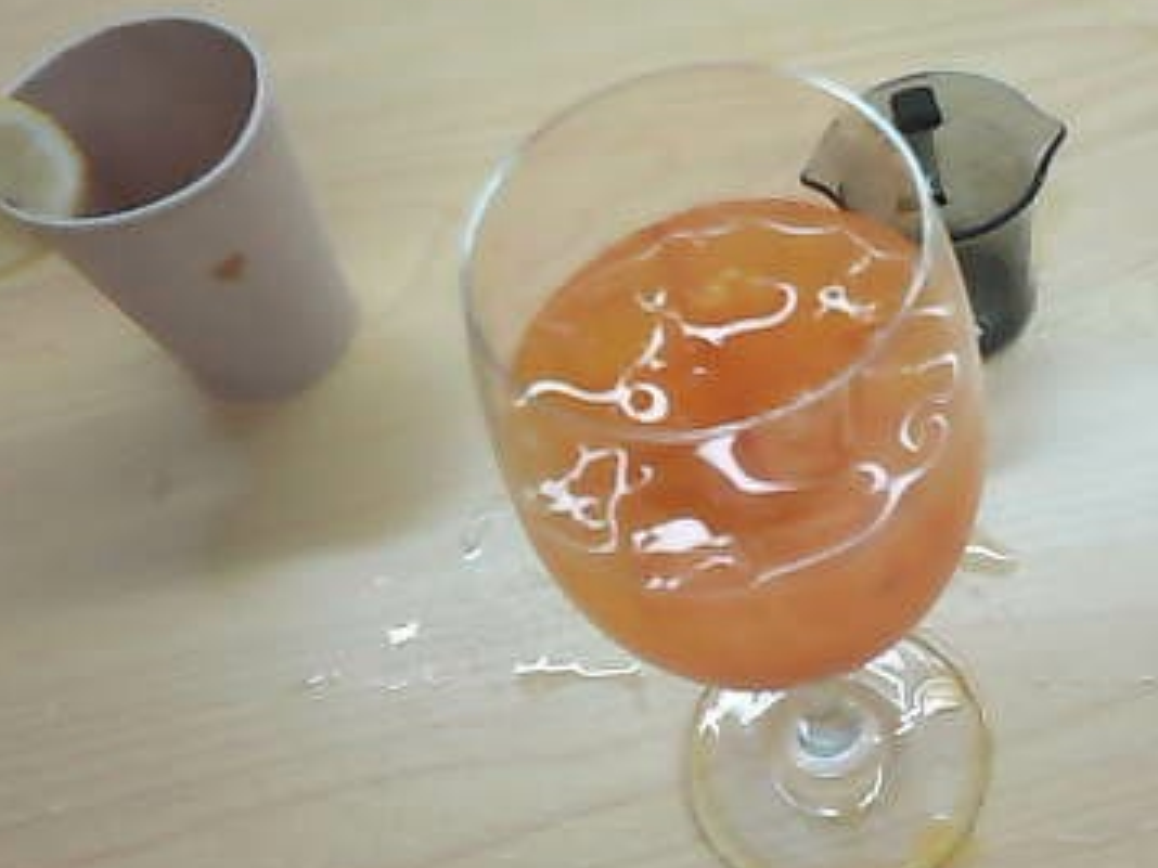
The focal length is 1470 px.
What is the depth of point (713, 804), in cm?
36.5
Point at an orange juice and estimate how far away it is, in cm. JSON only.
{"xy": [740, 443], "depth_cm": 19.7}
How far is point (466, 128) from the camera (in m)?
0.498
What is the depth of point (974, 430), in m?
0.230
